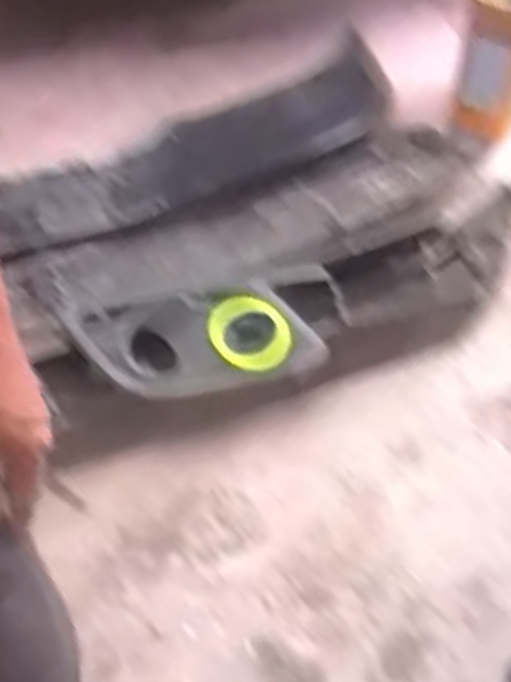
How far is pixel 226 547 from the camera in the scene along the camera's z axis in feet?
4.238

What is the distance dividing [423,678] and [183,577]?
0.322 meters

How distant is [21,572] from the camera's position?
70.5 cm

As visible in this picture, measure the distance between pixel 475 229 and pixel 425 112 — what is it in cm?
26.8

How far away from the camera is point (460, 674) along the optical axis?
1.211 meters

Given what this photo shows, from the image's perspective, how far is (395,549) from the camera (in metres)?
1.295

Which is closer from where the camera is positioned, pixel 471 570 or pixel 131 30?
pixel 471 570

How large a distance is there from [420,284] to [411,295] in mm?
22

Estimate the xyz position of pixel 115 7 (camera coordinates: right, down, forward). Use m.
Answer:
(-0.232, -0.548, 1.708)

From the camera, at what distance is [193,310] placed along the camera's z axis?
4.316 ft

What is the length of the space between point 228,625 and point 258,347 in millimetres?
351

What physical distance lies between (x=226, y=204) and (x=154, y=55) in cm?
34.3

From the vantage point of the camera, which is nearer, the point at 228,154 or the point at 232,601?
the point at 232,601

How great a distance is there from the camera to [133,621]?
1.257 meters

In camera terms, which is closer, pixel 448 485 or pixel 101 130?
pixel 448 485

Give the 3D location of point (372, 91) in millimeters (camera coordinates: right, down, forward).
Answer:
(182, -389, 1611)

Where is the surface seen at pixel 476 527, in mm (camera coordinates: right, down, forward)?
(288, 242, 1307)

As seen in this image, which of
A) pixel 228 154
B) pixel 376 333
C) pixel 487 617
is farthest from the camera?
pixel 228 154

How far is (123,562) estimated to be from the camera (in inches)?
50.62

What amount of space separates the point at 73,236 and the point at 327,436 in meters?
0.449

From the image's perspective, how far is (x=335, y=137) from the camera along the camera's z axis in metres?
1.601

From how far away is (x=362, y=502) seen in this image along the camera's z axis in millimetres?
1323

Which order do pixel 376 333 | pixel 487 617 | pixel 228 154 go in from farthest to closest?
pixel 228 154, pixel 376 333, pixel 487 617
